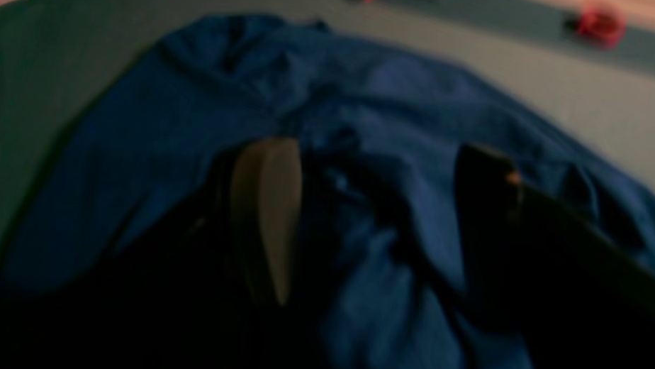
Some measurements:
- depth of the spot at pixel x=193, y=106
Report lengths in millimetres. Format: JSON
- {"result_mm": 301}
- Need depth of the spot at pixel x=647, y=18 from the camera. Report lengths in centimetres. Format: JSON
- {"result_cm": 38.7}
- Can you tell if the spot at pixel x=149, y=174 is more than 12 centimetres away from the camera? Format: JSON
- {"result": true}
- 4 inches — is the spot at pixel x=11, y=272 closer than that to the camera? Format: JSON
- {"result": false}
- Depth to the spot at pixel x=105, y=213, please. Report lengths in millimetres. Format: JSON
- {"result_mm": 254}
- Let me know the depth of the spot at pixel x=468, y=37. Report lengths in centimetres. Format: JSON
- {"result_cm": 35.7}
